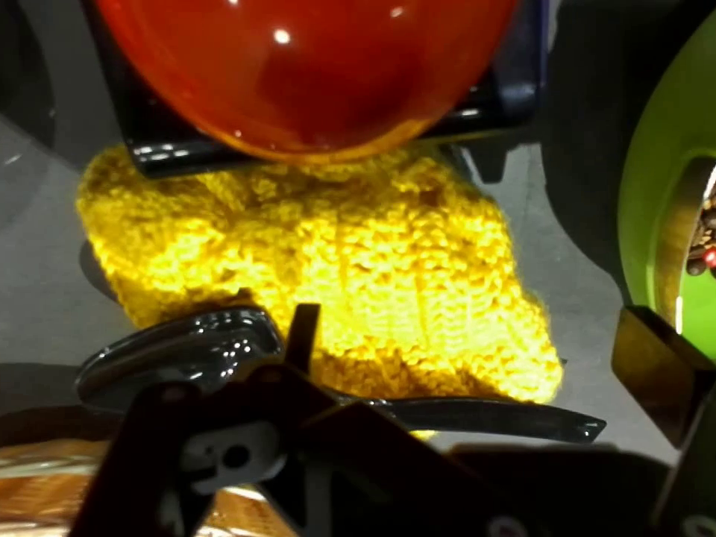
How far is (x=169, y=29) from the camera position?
0.348 ft

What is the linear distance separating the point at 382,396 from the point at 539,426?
0.256ft

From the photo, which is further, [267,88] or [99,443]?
[99,443]

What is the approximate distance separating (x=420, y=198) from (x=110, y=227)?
108 mm

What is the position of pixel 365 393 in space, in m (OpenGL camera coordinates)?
(0.003, -0.054, -0.235)

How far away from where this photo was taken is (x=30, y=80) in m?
0.199

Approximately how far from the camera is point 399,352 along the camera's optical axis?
0.796 feet

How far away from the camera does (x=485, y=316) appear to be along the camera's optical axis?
0.665ft

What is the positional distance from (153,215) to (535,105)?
0.414 ft

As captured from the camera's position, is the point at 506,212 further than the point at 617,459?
Yes

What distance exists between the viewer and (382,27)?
0.108m

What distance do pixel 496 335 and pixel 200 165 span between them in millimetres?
129

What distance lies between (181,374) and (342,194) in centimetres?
9.0

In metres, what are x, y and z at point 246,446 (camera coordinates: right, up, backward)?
(-0.023, -0.037, -0.113)

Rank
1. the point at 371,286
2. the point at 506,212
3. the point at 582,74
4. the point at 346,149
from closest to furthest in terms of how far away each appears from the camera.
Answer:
the point at 346,149 < the point at 371,286 < the point at 582,74 < the point at 506,212

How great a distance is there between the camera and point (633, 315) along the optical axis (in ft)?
0.491

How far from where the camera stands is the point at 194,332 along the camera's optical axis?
0.663 ft

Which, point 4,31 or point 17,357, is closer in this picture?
point 4,31

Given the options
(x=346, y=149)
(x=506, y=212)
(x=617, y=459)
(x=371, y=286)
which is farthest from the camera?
(x=506, y=212)

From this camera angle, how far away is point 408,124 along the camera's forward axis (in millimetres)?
120

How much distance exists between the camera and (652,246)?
169 millimetres

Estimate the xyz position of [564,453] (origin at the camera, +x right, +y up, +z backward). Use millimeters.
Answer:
(36, -32, -95)

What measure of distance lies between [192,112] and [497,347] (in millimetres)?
166
